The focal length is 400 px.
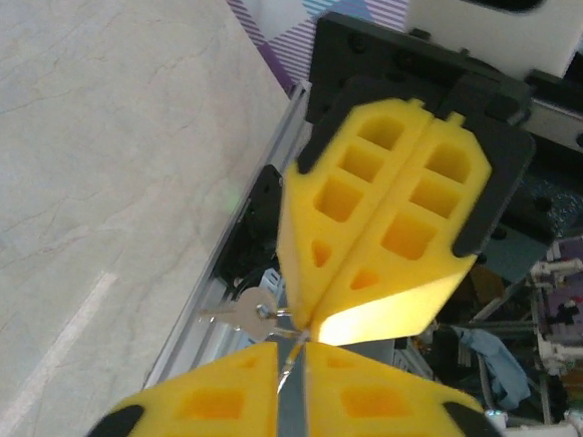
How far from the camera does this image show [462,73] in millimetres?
116

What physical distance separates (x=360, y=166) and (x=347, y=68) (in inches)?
1.80

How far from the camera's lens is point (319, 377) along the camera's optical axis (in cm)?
7.4

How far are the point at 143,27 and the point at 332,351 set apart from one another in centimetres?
46.7

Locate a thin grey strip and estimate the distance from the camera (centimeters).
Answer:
(292,413), 51.5 centimeters

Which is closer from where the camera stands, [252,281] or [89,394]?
[89,394]

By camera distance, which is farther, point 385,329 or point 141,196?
point 141,196

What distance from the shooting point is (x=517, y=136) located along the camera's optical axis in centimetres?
10.1

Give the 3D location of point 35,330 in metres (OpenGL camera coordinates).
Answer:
(-0.198, -0.087, -0.301)

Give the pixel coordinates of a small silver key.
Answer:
(236, 316)

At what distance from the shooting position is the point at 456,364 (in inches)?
109.18

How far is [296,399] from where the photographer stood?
20.79 inches

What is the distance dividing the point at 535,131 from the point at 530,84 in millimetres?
15

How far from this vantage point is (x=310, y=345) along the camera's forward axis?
88mm

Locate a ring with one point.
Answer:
(265, 311)

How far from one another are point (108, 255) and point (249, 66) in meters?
0.365

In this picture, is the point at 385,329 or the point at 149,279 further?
the point at 149,279

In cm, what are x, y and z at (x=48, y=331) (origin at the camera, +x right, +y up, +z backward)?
(-19.2, -8.9, -30.9)

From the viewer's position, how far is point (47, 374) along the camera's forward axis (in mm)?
303

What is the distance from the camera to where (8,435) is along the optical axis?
27.7 centimetres
